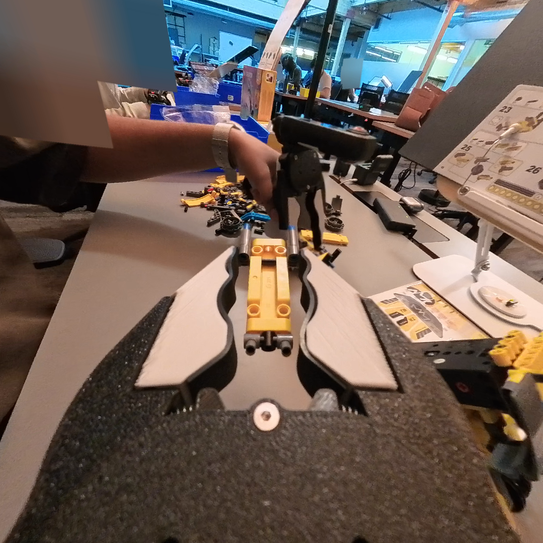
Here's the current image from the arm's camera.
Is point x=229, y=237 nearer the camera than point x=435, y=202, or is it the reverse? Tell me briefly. Point x=229, y=237 is the nearer one.
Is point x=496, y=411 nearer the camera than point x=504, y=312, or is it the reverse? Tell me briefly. Point x=496, y=411 is the nearer one.
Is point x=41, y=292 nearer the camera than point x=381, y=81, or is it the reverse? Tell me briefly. Point x=41, y=292 is the nearer one.
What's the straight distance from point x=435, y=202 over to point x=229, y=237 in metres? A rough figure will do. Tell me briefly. I get 3.24 m.
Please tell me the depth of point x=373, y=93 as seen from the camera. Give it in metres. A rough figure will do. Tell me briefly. Around 4.35 m.
